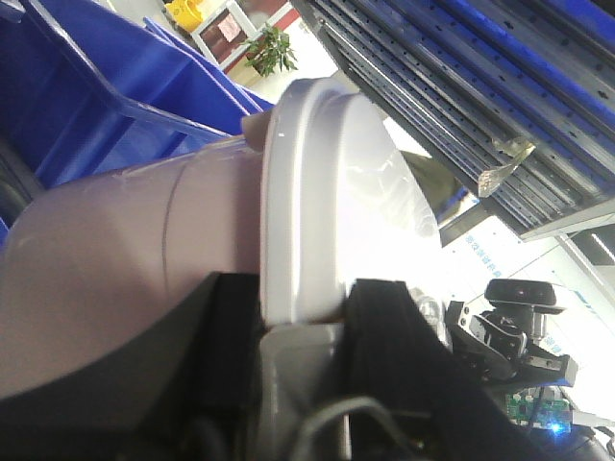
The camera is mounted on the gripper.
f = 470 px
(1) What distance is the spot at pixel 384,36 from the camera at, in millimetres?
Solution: 819 mm, roughly.
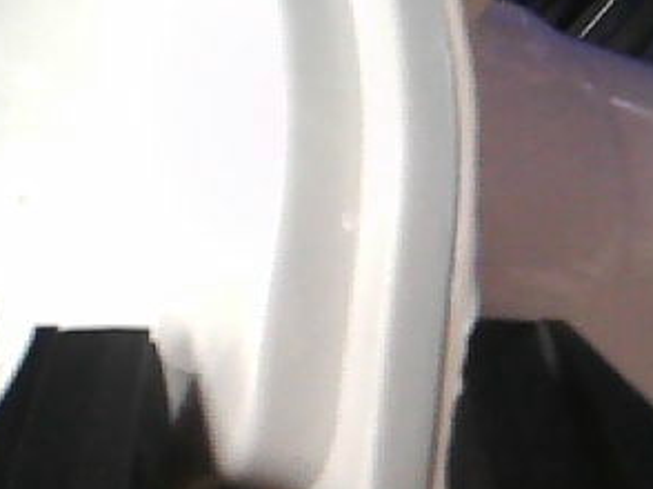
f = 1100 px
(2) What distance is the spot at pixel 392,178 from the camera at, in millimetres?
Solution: 112 mm, roughly.
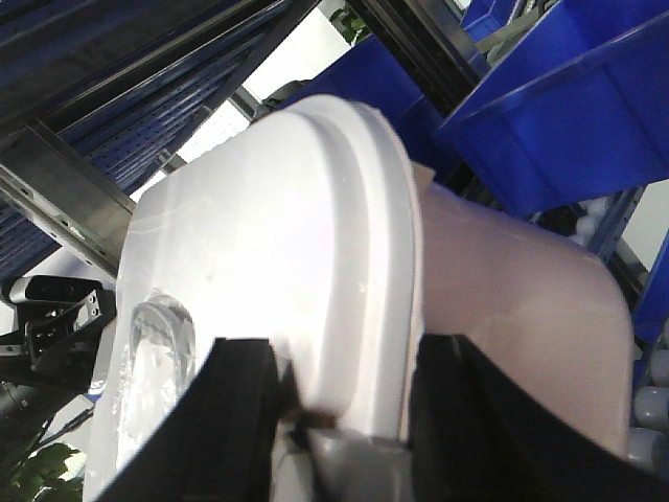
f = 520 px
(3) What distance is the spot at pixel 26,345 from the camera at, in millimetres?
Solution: 389 mm, roughly.
